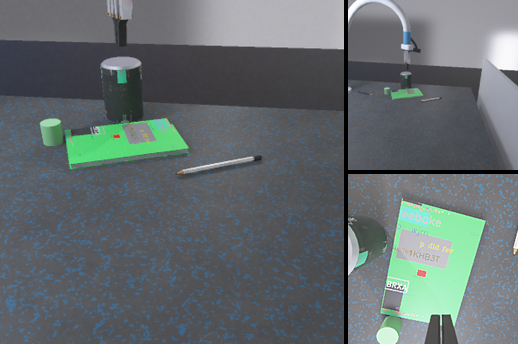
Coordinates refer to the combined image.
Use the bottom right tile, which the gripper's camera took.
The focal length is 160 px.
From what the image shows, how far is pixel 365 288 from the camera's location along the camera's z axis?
11.15 inches

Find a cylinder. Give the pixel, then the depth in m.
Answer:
[390,330], 0.258 m

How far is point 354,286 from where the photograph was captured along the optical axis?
11.13 inches

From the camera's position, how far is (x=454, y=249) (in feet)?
0.85

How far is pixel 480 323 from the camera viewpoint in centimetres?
29.6

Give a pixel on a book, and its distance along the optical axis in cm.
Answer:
(430, 261), 26.5 cm

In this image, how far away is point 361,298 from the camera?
0.29 meters

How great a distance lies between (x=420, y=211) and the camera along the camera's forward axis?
9.85 inches
